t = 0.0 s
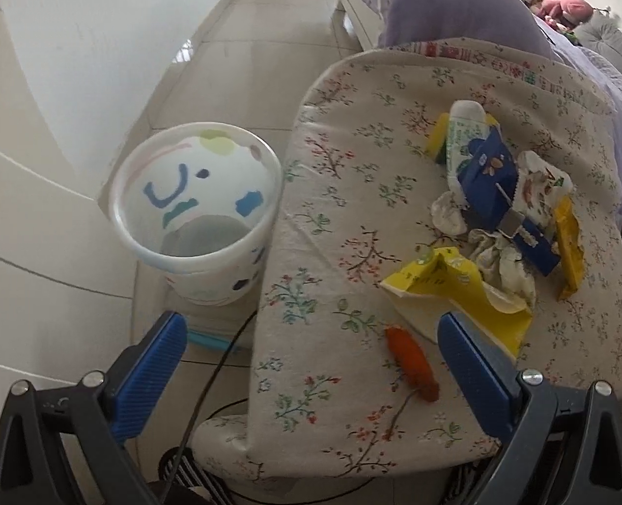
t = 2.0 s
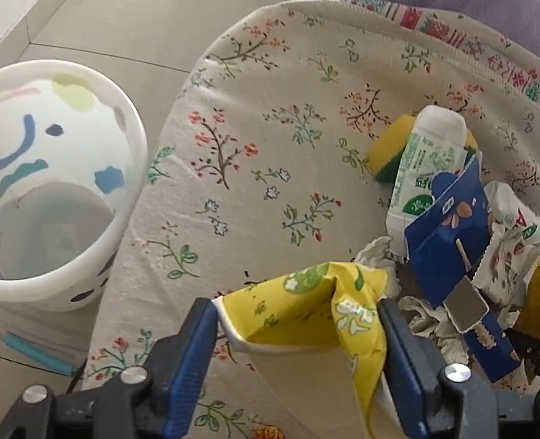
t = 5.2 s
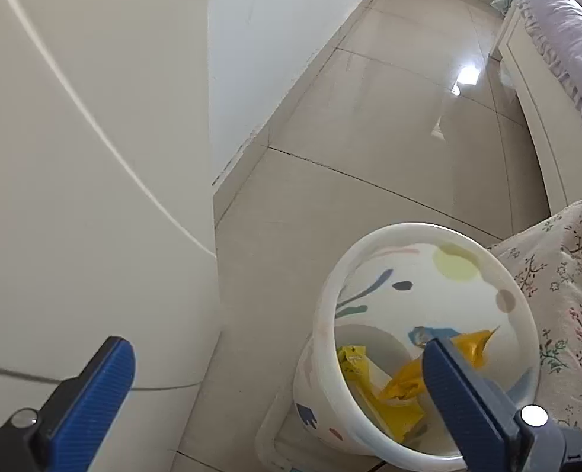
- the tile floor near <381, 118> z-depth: 896 mm
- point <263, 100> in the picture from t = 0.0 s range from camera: 824 mm
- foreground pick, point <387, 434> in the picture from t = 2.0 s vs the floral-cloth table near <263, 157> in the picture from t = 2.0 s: point <387, 434> in the picture from t = 2.0 s
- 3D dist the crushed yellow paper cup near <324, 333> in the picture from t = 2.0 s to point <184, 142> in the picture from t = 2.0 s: 160 mm
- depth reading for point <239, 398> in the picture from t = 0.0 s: 467 mm
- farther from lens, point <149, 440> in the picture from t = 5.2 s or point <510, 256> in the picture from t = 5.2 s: point <510, 256> in the picture from t = 5.2 s
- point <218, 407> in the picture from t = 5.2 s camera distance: 456 mm
